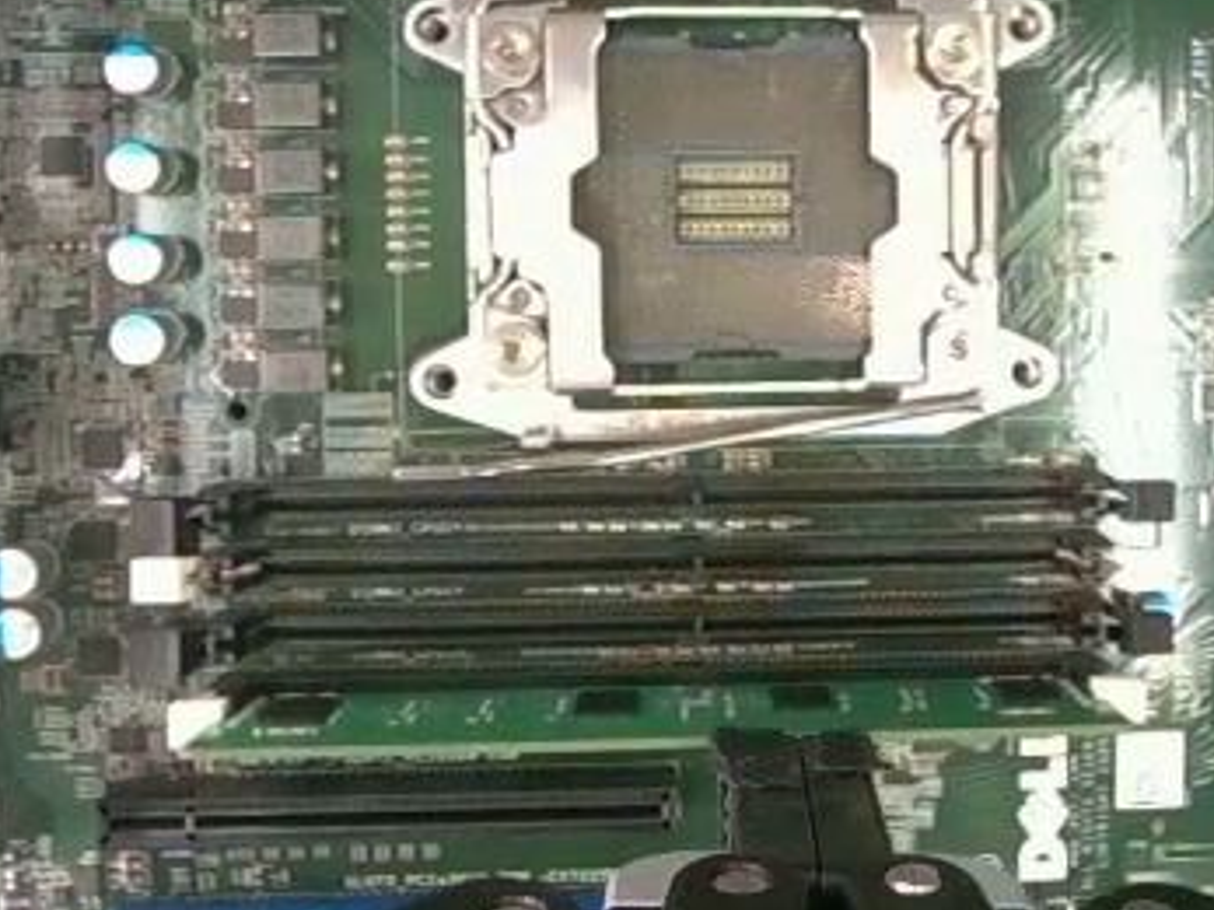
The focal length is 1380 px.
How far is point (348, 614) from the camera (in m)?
0.219
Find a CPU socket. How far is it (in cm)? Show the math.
Pixel: (732, 159)
Opposite edges: (472, 191), (1000, 186)
Apparent span = sqrt((1000 - 472)^2 + (191 - 186)^2) = 528 px
Actual span ≈ 8.4 cm
Depth = focal length * actual span / apparent span = 1380 * 8.4 / 528 = 22.0 cm
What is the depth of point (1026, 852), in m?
0.230
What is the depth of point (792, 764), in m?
0.143
